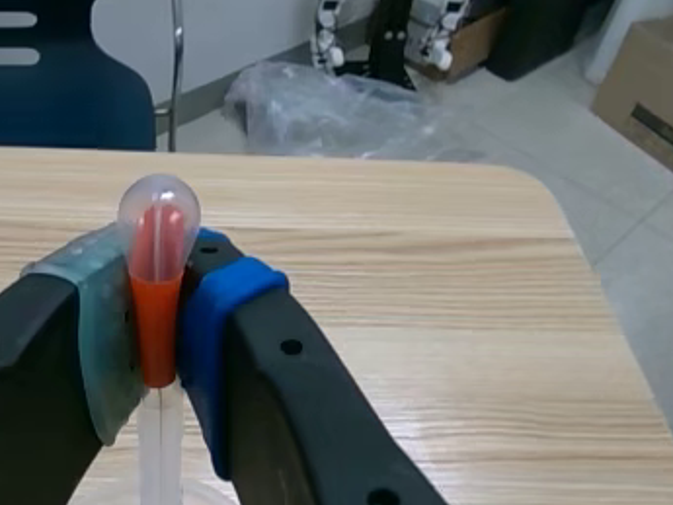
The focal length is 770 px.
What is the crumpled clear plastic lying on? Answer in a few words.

On the floor

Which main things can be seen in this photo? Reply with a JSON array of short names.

["gripper", "dropper", "table", "chair", "clear plastic sheet", "cardboard box"]

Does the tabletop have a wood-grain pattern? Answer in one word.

Yes

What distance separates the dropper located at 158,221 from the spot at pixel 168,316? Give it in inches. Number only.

0.6

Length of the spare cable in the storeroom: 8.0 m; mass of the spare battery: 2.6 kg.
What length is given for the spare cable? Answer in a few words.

8.0 m

